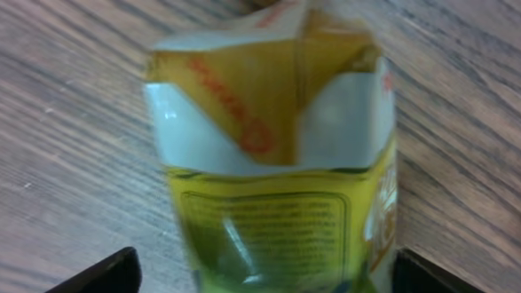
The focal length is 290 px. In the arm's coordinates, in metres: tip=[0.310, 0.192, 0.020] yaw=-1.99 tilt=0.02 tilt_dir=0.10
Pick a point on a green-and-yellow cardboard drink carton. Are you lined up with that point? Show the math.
Green-and-yellow cardboard drink carton: pixel (270, 96)
Where the gripper would land: (263, 264)
Error right in the picture ≈ 0.001 m
Error up in the picture ≈ 0.056 m
Picture right, in the arm's axes = (cos(yaw), sin(yaw)) = (cos(-1.99), sin(-1.99)) = (-0.407, -0.913)
Picture up, in the arm's axes = (-sin(yaw), cos(yaw)) = (0.913, -0.407)
Move = error right × picture right + error up × picture up = 0.001 × (-0.407, -0.913) + 0.056 × (0.913, -0.407) = (0.051, -0.024) m
New position = tip + move = (0.310, 0.192) + (0.051, -0.024) = (0.361, 0.168) m
Length of the move = √(0.051² + (-0.024)²) = 0.056 m
Lined up (within 0.02 m)? 0.056 ≥ 0.02, so no
